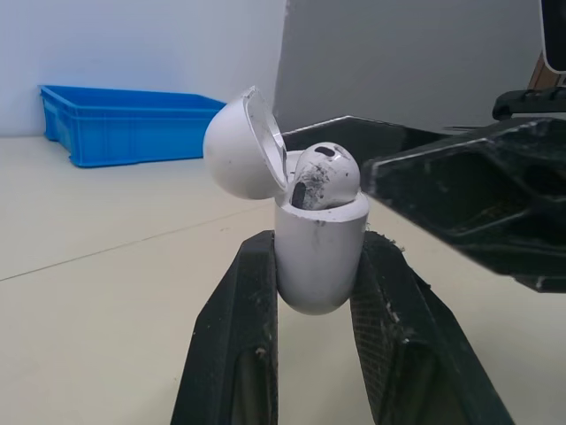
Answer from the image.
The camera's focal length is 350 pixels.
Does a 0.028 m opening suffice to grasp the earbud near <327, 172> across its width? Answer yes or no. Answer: Yes.
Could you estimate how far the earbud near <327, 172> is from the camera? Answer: 3 in.
